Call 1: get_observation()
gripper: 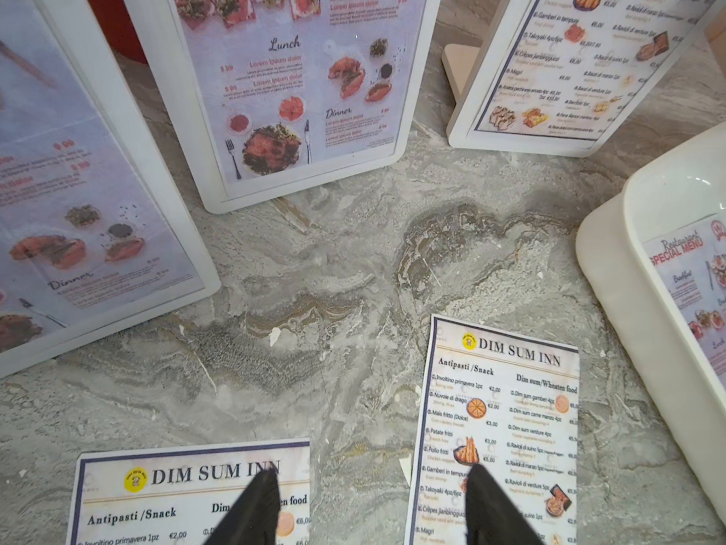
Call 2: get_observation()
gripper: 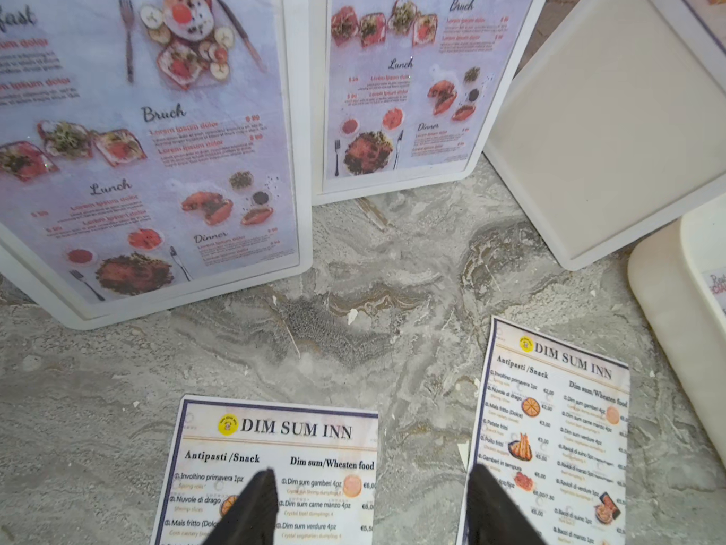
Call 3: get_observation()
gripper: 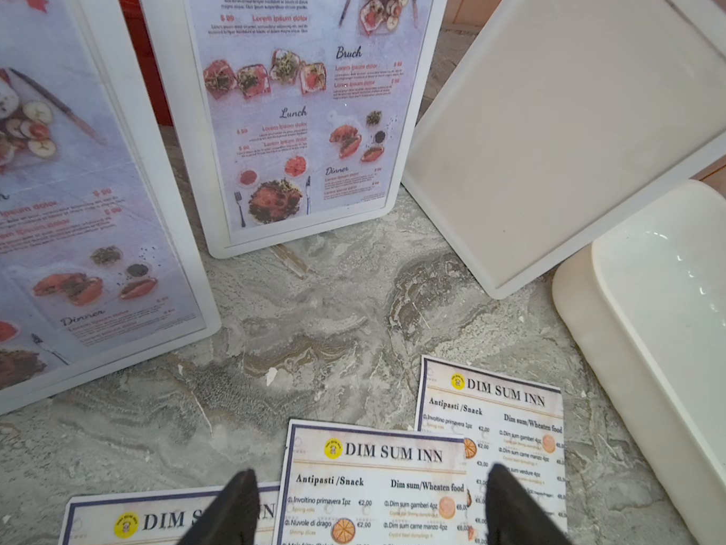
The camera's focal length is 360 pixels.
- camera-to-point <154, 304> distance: 21 cm.
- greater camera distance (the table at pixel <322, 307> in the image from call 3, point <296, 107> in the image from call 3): The table at pixel <322, 307> in the image from call 3.
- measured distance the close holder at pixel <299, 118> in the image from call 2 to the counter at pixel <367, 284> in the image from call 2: 14 cm.
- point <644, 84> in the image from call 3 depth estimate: 22 cm.
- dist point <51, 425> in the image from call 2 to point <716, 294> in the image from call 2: 58 cm.
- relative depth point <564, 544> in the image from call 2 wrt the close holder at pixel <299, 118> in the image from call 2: 8 cm.
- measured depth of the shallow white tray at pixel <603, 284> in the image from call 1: 30 cm.
